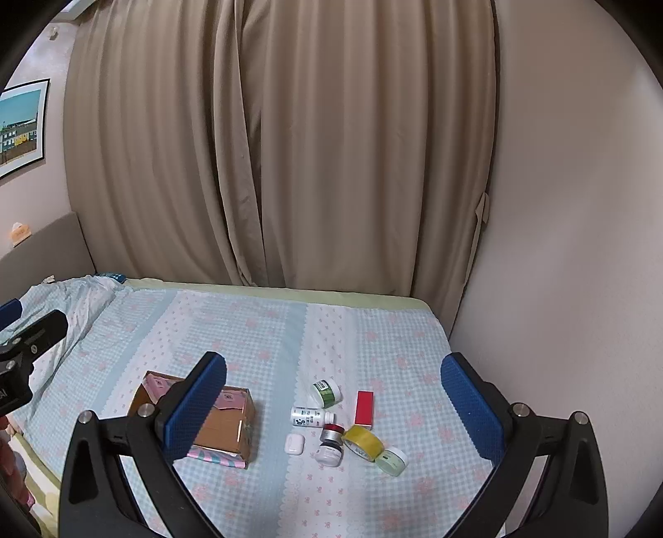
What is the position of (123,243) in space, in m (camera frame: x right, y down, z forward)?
(-1.056, -0.171, 0.966)

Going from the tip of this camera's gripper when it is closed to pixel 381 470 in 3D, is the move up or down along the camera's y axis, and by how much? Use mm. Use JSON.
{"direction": "down", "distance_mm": 378}

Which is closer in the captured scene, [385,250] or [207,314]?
[207,314]

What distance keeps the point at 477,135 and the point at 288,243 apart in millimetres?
787

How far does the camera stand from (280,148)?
2.565ft

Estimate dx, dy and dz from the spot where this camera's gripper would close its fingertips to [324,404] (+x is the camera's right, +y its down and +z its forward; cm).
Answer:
(-2.1, 25.7, 41.0)

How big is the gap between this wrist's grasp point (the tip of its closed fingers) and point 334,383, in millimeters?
500

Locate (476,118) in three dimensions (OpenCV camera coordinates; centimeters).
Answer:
(44.9, -49.6, 59.6)

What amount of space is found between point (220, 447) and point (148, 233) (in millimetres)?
975

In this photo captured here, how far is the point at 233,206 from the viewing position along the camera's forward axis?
2.871ft

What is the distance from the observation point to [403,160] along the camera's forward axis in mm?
734

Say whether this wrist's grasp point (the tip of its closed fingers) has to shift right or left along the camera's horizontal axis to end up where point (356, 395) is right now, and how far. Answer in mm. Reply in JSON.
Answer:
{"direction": "right", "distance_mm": 59}

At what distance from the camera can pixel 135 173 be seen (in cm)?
80.4

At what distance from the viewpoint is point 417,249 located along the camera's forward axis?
0.94 m

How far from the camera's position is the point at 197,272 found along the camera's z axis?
100.7cm

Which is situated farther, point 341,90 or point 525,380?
point 341,90

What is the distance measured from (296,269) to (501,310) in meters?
0.77

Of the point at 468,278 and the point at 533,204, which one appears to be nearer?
the point at 533,204

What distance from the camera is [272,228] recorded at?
941 millimetres

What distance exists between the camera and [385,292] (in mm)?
1014

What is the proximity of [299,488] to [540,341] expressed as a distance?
65.9 centimetres

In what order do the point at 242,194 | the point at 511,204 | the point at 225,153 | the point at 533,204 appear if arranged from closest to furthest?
1. the point at 533,204
2. the point at 511,204
3. the point at 225,153
4. the point at 242,194

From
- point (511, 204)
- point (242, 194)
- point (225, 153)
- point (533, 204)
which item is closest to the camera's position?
point (533, 204)

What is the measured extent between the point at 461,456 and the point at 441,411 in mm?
141

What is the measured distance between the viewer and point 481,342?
80.5cm

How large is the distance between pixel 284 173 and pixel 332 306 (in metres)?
0.50

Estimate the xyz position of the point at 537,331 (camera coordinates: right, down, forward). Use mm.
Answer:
(530, 141, 497)
